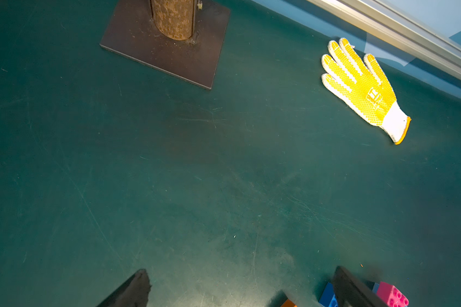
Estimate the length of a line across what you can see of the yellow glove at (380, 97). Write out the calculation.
Real size ≈ 20.5 cm
Opposite edges: (331, 56), (409, 121)
Size in pixels = sqrt((409 - 331)^2 + (121 - 56)^2) = 102 px
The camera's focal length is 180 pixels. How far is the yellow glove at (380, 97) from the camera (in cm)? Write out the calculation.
Depth = focal length * real size / size in pixels = 180 * 20.5 / 102 = 36.2 cm
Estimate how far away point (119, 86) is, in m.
0.235
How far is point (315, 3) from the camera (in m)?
0.289
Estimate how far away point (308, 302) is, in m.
0.260
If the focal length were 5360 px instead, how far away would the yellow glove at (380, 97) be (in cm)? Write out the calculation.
Depth = focal length * real size / size in pixels = 5360 * 20.5 / 102 = 1077.3 cm
